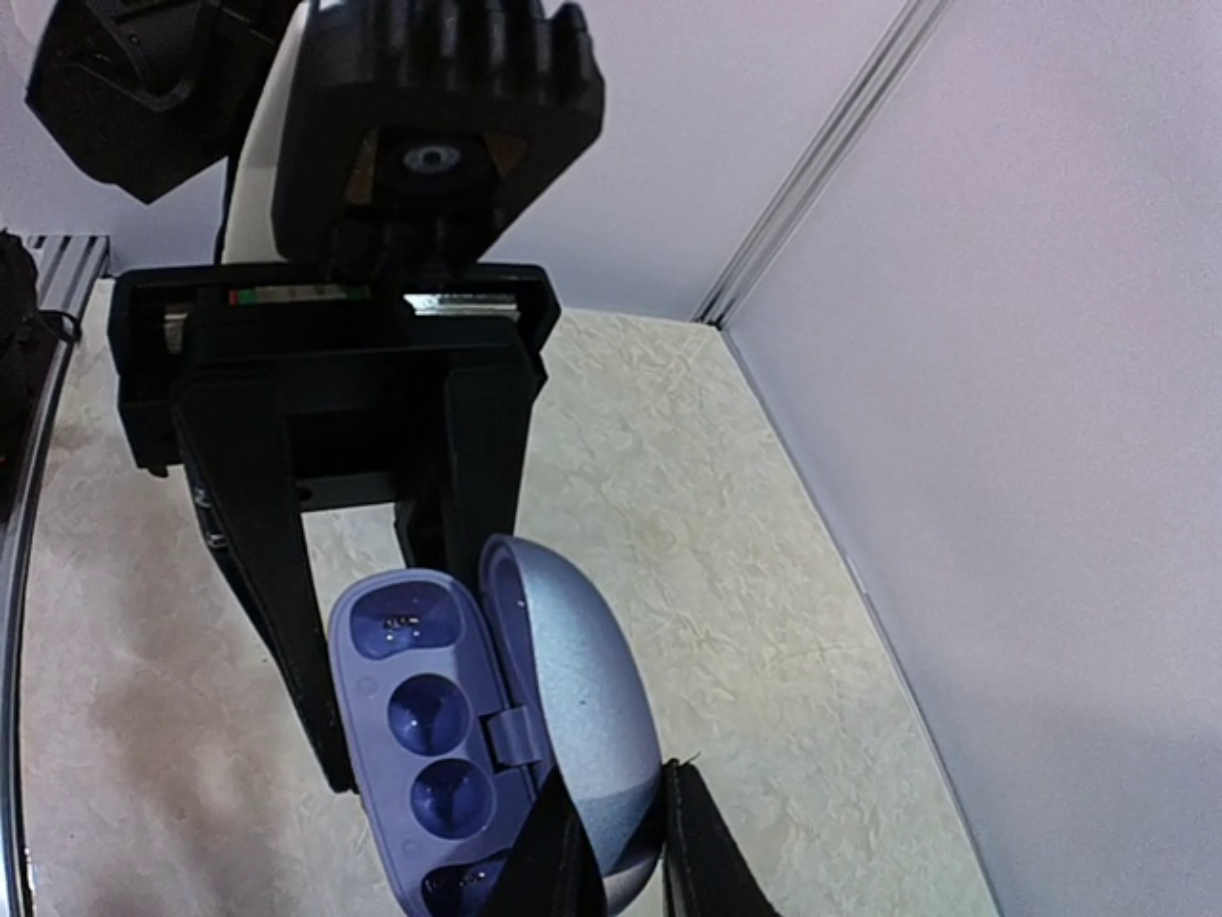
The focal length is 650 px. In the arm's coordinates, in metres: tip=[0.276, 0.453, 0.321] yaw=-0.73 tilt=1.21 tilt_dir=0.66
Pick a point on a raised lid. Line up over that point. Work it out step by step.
Raised lid: at (583, 698)
Where the gripper would land: (621, 791)
Offset right in the image ≈ -0.013 m
Offset up in the image ≈ 0.010 m
Image right, in the arm's axes = (cos(yaw), sin(yaw)) = (cos(-0.73), sin(-0.73)) = (0.745, -0.667)
Image up, in the arm's axes = (-sin(yaw), cos(yaw)) = (0.667, 0.745)
Move = offset right × image right + offset up × image up = -0.013 × (0.745, -0.667) + 0.010 × (0.667, 0.745) = (-0.003, 0.016) m
New position = tip + move = (0.276, 0.453) + (-0.003, 0.016) = (0.273, 0.469) m
Length of the move = √((-0.003)² + 0.016²) = 0.016 m
Already lined up (within 0.02 m)? 0.016 < 0.02, so yes
